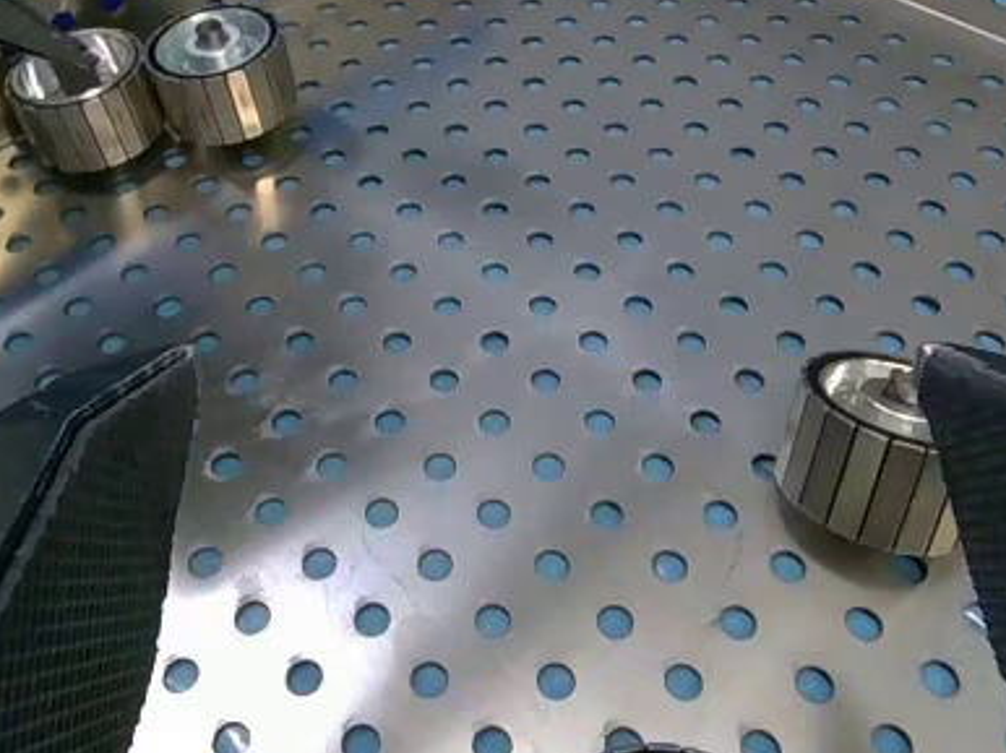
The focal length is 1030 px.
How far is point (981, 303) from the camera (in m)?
0.23
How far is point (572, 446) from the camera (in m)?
0.20
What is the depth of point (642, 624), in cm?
17.7
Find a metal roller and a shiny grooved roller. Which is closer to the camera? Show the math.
Metal roller: pixel (858, 470), depth ≈ 16.9 cm
Shiny grooved roller: pixel (82, 131), depth ≈ 26.0 cm
Comparison: 16.9 < 26.0
Closer: metal roller
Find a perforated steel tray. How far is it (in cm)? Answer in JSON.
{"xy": [697, 92], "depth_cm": 28.3}
